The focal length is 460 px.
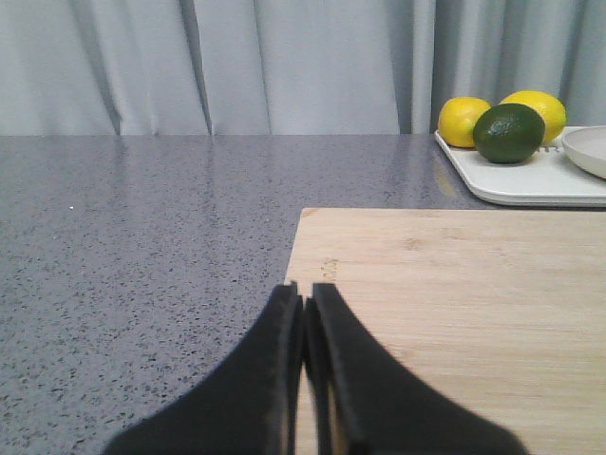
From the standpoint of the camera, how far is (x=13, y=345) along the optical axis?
0.253 meters

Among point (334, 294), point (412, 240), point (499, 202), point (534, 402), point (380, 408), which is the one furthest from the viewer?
point (499, 202)

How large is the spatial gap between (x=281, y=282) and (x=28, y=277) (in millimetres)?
171

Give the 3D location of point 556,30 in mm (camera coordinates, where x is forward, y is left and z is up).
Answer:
(620, -341, 265)

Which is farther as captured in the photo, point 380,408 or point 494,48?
point 494,48

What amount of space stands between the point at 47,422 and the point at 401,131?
0.593 m

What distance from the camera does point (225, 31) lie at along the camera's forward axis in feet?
2.033

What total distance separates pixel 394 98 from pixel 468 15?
0.145 metres

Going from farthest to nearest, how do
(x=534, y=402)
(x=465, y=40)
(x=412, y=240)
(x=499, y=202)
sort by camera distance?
(x=465, y=40) → (x=499, y=202) → (x=412, y=240) → (x=534, y=402)

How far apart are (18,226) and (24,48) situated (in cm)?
37.9

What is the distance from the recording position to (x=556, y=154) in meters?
0.550

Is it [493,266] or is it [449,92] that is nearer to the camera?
[493,266]

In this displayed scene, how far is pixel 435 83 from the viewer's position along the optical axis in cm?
67.6

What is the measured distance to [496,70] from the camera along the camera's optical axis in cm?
69.4

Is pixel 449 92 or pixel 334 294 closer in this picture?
pixel 334 294

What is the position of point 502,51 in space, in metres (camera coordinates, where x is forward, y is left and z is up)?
(0.683, -0.296, 0.260)

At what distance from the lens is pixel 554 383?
0.200m

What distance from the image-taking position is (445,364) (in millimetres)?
212

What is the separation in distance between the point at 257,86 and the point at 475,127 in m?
0.304

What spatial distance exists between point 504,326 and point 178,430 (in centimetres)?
21.0

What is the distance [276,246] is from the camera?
352mm

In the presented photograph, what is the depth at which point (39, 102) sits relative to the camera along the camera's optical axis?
2.226 feet

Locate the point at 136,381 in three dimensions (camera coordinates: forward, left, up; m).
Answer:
(0.226, 0.079, -0.073)
